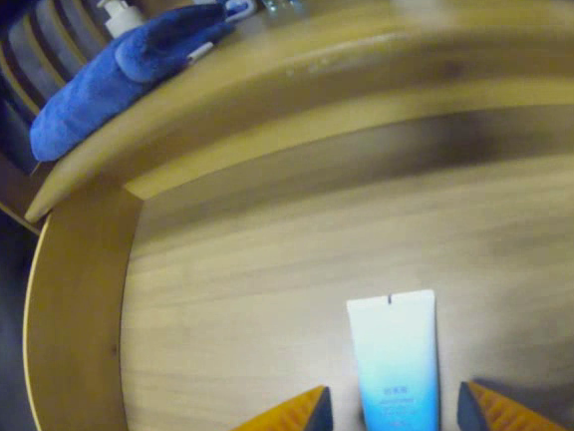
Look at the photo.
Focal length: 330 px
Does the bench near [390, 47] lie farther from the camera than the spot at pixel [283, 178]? no
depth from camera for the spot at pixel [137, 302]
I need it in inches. approx. 10.6 inches
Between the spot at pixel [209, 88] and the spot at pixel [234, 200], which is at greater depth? the spot at pixel [234, 200]
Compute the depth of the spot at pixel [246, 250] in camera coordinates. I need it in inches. approx. 9.2 inches
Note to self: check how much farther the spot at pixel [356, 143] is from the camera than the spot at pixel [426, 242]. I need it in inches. approx. 2.6 inches
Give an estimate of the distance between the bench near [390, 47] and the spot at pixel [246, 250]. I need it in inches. approx. 6.8 inches
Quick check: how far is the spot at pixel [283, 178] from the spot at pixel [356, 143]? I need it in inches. approx. 2.5 inches
